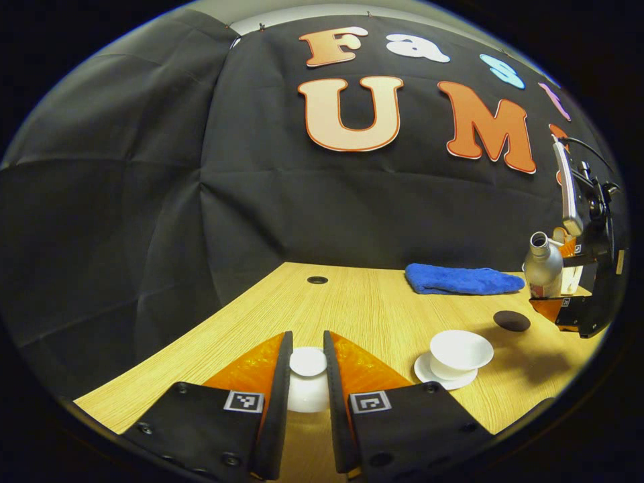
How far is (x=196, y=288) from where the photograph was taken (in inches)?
22.40

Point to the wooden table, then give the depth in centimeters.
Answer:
[357,308], 41.1 centimeters

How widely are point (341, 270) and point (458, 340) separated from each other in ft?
1.541

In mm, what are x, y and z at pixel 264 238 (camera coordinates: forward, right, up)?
(675, -185, 12)

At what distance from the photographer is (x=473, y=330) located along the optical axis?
0.282 m

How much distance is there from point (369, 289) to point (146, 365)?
1.620 ft

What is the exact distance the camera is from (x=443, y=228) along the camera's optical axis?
569mm

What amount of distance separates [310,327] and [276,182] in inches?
18.98

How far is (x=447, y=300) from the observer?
0.422m

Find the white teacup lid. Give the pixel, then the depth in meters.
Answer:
(308, 369), 0.095 meters

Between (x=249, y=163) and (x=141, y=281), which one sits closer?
(x=141, y=281)

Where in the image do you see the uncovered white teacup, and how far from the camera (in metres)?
(459, 352), 0.173 metres

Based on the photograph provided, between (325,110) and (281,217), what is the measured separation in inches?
16.06

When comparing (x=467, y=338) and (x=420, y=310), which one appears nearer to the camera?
(x=467, y=338)

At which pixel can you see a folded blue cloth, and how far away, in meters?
[463, 279], 0.474 meters

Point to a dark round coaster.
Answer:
(511, 320)

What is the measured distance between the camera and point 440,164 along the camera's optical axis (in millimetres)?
511

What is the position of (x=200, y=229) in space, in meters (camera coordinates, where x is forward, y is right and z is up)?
(0.592, -0.376, 0.046)

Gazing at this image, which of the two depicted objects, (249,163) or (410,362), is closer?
(410,362)

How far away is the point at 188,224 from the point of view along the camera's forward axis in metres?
0.534

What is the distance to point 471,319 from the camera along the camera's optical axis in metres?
0.319

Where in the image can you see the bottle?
[543,268]

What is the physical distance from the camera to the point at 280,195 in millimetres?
632
